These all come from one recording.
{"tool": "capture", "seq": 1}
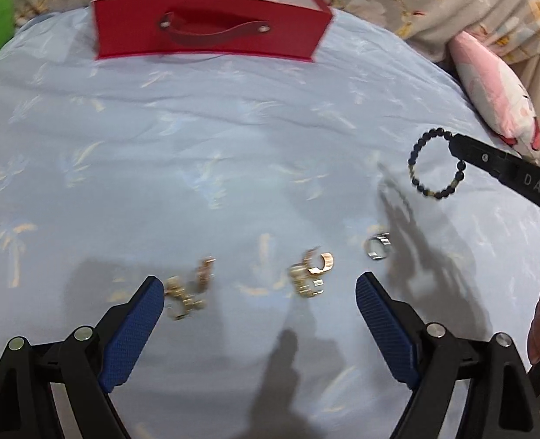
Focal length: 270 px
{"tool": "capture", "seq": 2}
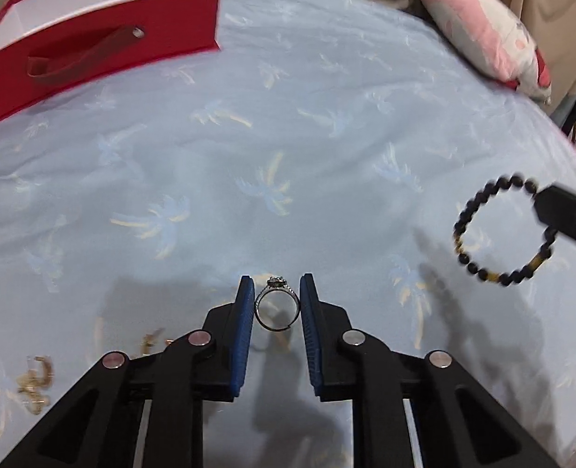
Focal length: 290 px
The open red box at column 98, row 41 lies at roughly 20.6 centimetres from the camera.
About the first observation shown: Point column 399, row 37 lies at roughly 53.0 centimetres from the camera.
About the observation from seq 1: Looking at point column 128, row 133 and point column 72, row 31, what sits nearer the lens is point column 128, row 133.
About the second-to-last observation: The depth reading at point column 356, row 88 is 35.3 centimetres.
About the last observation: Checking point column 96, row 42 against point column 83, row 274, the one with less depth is point column 83, row 274.
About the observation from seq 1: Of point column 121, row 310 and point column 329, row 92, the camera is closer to point column 121, row 310.
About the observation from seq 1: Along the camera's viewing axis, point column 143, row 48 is 27.6 centimetres out.
